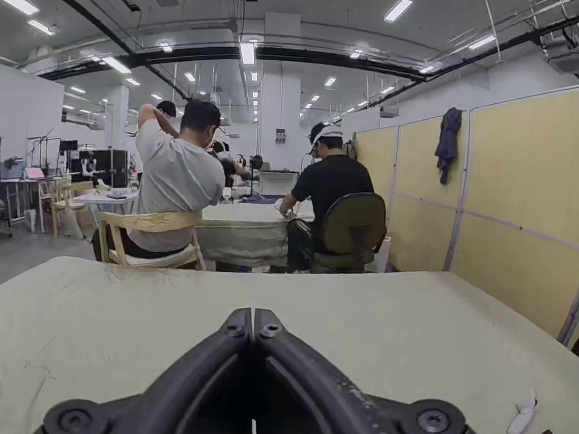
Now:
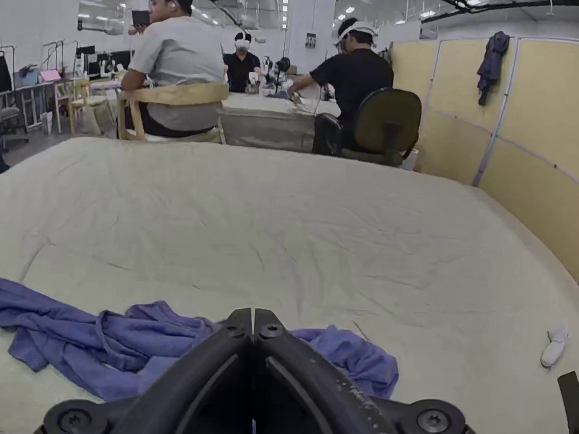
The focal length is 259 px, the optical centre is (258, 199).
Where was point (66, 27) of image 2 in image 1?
[51, 118]
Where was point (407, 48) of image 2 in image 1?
[369, 137]
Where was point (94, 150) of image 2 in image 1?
[80, 275]
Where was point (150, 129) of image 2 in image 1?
[130, 251]
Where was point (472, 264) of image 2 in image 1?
[433, 364]
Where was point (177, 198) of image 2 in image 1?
[160, 336]
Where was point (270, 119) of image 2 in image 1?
[245, 228]
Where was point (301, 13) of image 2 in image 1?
[270, 109]
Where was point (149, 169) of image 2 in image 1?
[131, 302]
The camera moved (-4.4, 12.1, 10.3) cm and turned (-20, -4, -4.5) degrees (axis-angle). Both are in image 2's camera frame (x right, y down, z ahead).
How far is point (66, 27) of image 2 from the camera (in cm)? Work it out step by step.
Match in image 1: (51, 118)
Lens distortion: too large to triangulate
Depth by eye ≈ 406.8 cm
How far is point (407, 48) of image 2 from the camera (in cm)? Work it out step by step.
Match in image 1: (369, 137)
Lens distortion: too large to triangulate
Depth by eye ≈ 223.6 cm
